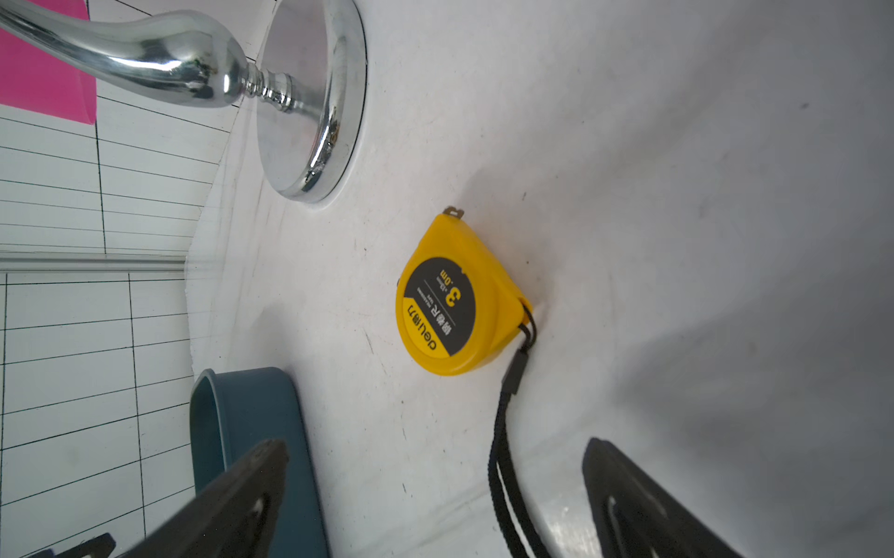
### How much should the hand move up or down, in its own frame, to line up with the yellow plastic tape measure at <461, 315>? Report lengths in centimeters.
up: 2.1cm

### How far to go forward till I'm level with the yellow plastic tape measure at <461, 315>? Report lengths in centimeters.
4.1cm

